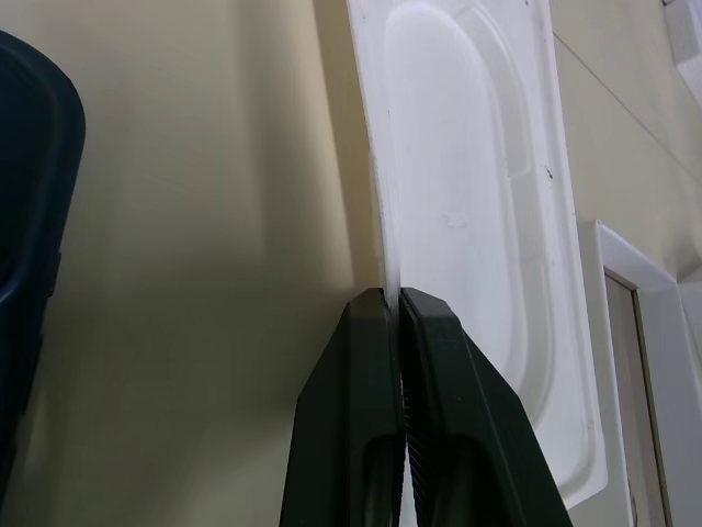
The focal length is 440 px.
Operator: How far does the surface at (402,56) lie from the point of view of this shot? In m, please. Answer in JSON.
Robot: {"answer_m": 0.125}
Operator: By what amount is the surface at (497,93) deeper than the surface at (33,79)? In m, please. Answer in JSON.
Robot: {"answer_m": 0.087}
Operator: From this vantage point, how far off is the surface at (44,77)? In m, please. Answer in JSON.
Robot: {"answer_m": 0.068}
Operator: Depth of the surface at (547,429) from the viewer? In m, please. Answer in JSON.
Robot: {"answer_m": 0.137}
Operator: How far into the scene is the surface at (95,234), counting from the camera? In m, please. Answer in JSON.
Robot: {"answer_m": 0.073}
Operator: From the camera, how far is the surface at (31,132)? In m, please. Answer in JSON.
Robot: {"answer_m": 0.065}
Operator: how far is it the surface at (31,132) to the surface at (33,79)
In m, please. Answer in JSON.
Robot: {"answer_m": 0.009}
